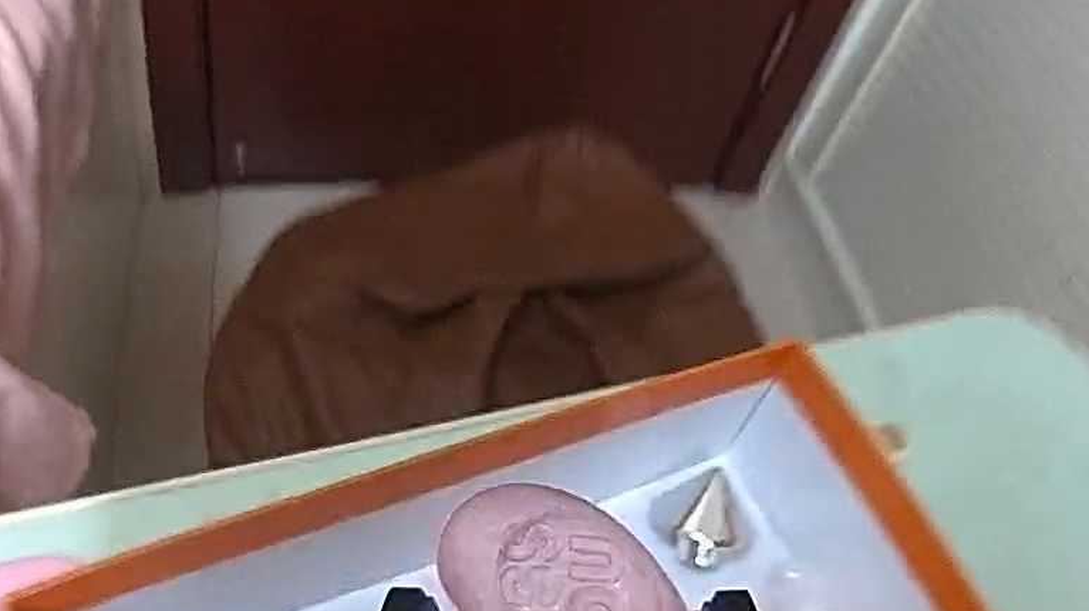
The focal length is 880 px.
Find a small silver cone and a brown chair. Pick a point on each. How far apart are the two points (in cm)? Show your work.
Small silver cone: at (705, 525), depth ≈ 28.5 cm
Brown chair: at (468, 311), depth ≈ 72.3 cm
Gap across the image ≈ 16.7 cm
Depth gap = 72.3 - 28.5 = 43.8 cm
Straight-line distance = √(gap across the image² + depth gap²) = √(16.7² + 43.8²) = 46.9 cm
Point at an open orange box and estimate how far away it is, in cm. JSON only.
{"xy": [430, 472], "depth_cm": 23.1}
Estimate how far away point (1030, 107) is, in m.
0.74
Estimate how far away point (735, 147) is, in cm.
112.1
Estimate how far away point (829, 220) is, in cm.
107.4
